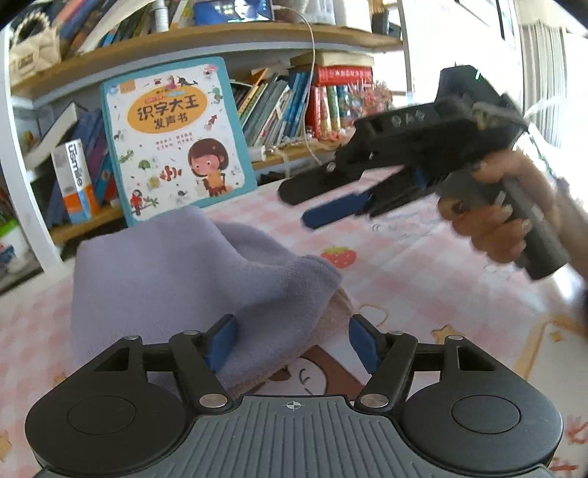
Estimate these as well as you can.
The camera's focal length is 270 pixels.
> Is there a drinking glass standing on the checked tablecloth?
No, there isn't.
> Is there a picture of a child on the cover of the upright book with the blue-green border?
Yes, its cover shows a cartoon child with dark brown hair.
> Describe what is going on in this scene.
A folded greyish-purple cloth lies on a table with a pink-and-white checked cover, with black gripper fingers in front of it. On the right, a hand holds another black gripper device over the table. Behind the table are shelves full of books, and a children's book with Chinese characters stands upright in front of them.
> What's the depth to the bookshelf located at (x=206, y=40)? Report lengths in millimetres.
~397 mm.
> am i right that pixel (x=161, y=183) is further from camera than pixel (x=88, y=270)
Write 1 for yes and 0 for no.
1
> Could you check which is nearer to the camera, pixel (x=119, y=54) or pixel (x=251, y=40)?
Pixel (x=119, y=54).
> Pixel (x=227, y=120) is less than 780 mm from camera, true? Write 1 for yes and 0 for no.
1
